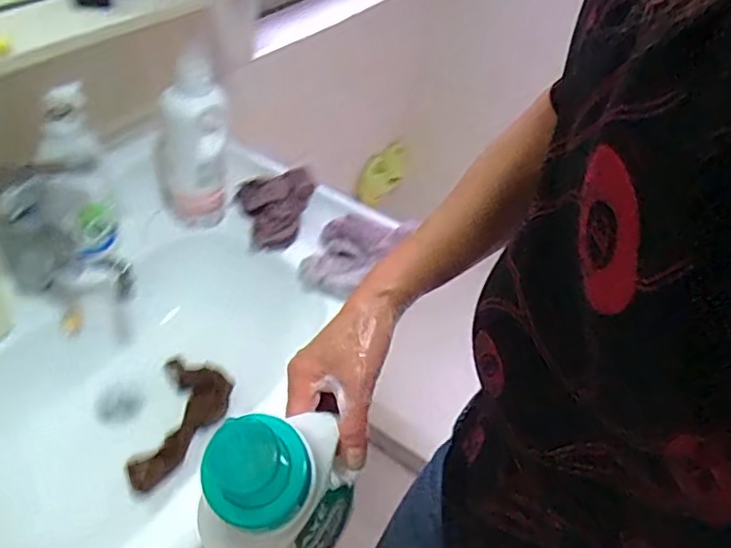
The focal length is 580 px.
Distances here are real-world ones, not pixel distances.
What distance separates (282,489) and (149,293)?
1.904 ft

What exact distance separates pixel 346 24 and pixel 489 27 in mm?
700

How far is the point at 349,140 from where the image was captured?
1704mm

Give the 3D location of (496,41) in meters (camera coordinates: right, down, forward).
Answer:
(0.412, -0.746, 1.913)

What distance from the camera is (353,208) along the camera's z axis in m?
0.896

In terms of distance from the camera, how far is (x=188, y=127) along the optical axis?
30.47 inches

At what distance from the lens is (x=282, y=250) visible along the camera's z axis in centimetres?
89.8

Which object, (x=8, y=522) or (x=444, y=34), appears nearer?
(x=8, y=522)

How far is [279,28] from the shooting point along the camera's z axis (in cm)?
130.7

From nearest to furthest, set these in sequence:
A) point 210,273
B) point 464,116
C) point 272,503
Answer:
point 272,503
point 210,273
point 464,116

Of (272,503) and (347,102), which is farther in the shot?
(347,102)

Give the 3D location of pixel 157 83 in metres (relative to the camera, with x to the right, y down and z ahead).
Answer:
(-0.296, -0.272, 0.787)

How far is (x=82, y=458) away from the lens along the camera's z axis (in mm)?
681

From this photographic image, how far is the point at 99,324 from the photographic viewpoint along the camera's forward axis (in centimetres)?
77.0

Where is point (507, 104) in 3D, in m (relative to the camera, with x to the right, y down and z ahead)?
(0.494, -0.602, 2.124)

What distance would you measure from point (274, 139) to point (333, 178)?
41.3 centimetres

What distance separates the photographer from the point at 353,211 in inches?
35.37

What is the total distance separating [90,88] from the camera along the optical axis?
2.198 feet

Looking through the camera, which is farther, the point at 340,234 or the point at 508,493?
the point at 340,234

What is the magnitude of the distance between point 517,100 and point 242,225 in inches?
59.62

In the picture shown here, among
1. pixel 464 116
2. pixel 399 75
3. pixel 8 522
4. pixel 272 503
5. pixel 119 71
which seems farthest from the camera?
pixel 464 116

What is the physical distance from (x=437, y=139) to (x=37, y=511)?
1746 millimetres

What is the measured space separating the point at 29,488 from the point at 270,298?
418mm
